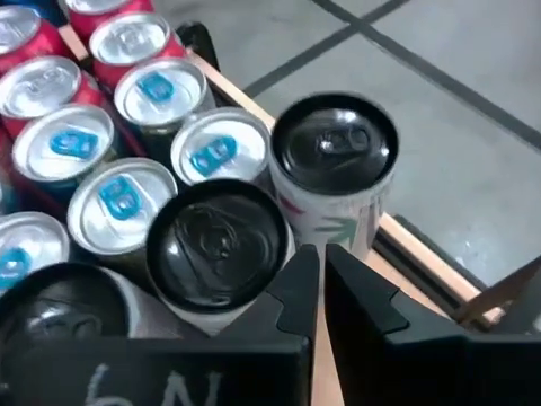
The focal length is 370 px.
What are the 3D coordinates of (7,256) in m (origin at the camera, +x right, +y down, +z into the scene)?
(-0.117, 0.024, 0.168)

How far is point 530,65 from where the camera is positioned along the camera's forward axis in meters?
1.52

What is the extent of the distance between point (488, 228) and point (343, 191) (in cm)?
126.6

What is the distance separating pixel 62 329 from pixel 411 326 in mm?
119

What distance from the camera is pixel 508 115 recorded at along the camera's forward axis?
1.40 m

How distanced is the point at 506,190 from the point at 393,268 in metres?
1.22

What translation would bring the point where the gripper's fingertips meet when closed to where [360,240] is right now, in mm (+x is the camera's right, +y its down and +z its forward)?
(29, 0, 73)

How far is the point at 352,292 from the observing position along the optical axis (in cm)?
7.3

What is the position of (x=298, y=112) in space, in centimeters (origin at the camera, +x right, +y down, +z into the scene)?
(1.3, -4.1, 16.3)

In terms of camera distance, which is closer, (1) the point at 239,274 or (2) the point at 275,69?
(1) the point at 239,274

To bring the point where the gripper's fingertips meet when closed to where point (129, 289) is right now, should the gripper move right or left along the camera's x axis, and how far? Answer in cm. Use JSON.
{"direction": "left", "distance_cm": 6.8}

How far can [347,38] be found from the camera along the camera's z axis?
1.70m

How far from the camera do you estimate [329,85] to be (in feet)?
5.14

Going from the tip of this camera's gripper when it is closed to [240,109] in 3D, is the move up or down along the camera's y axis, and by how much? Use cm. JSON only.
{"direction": "up", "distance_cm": 6.8}

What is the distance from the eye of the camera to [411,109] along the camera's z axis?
1.46 m

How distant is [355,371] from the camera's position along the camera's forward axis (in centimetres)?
7.2

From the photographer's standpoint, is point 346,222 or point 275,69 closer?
point 346,222

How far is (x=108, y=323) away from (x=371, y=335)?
103mm

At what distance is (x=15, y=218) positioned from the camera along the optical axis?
0.18 metres

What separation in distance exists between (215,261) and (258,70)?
163.9cm

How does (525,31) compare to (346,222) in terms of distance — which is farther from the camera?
(525,31)

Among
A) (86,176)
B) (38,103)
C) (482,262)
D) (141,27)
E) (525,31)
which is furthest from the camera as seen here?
(525,31)

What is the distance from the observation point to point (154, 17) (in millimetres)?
262

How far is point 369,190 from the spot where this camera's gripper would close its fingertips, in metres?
0.05

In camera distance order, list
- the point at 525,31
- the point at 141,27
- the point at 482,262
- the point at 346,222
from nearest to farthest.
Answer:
the point at 346,222 < the point at 141,27 < the point at 482,262 < the point at 525,31

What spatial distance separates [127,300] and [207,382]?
0.354ft

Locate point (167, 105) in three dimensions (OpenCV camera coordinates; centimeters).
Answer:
(-5.6, -5.3, 20.3)
